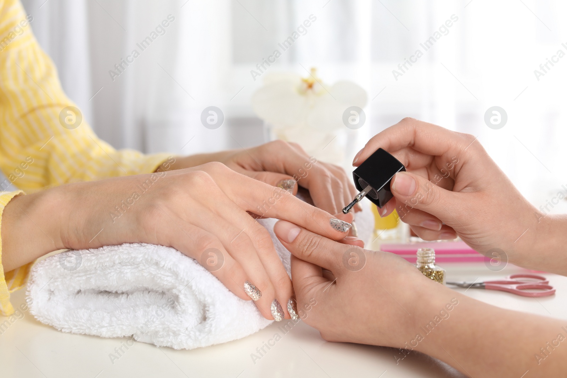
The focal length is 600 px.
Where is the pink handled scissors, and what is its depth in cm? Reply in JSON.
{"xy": [515, 285], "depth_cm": 49.8}
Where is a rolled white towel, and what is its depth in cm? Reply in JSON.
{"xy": [146, 293], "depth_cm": 42.1}
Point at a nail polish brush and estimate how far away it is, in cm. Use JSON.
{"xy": [375, 178], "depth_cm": 42.9}
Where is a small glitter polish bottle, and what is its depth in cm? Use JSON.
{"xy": [430, 265], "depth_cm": 48.6}
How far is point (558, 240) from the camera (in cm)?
48.0
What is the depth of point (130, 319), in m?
0.406
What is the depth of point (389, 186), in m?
0.437
